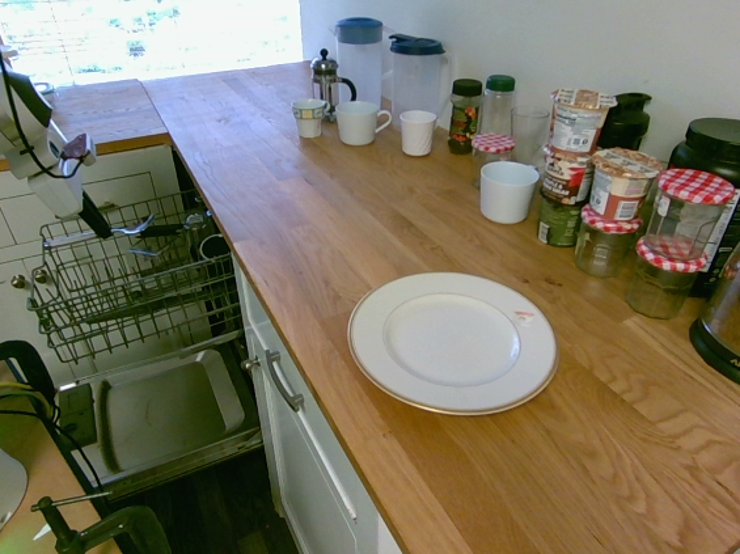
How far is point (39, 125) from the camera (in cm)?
71.6
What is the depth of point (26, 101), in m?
0.691
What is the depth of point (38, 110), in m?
0.706
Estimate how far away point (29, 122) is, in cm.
70.2
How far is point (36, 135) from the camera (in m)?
0.729
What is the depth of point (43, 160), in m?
0.768
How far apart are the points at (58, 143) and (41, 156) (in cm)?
5.7
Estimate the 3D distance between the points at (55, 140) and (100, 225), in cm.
17.5
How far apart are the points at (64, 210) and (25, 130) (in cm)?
14.3
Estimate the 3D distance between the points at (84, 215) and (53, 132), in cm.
15.3
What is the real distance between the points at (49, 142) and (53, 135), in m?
0.022
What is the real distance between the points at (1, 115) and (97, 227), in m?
0.284
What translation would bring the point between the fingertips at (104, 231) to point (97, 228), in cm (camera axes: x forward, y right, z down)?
-2.0, -0.2, -0.4
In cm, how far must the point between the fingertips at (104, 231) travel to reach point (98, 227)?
2.1
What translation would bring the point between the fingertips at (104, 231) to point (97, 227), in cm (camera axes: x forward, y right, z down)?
-2.1, -0.1, -0.6
